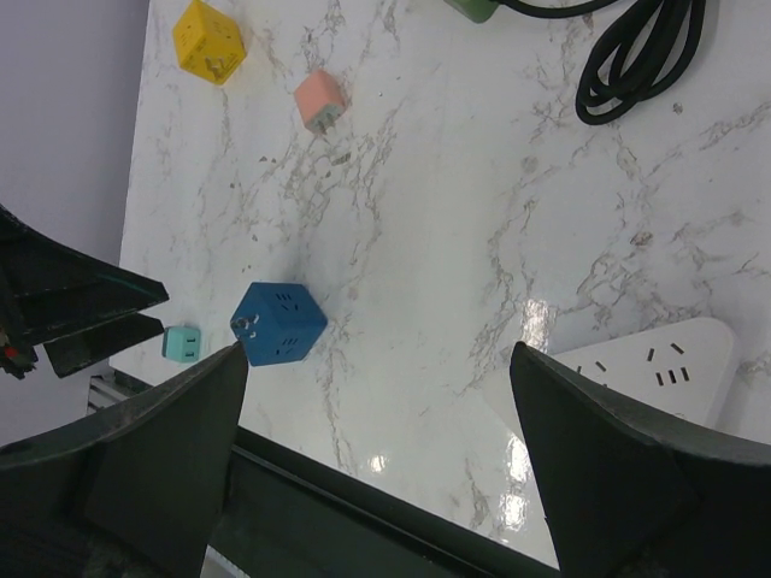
**Question:** Would it be accurate to say the blue cube socket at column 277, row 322 is farther from the camera than the white power strip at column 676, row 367?
**Answer:** yes

**Question:** Would it be incorrect to say the white power strip sits farther from the lens than the blue cube socket?
**Answer:** yes

**Question:** To find the white power strip in a copy of this photo rotated 180 degrees, should you look on the right or left?
**Answer:** left

**Question:** If the blue cube socket's image x-coordinate (increasing rightward) were mistakenly reported using the white power strip's, would the value be too small or too large?
**Answer:** too large

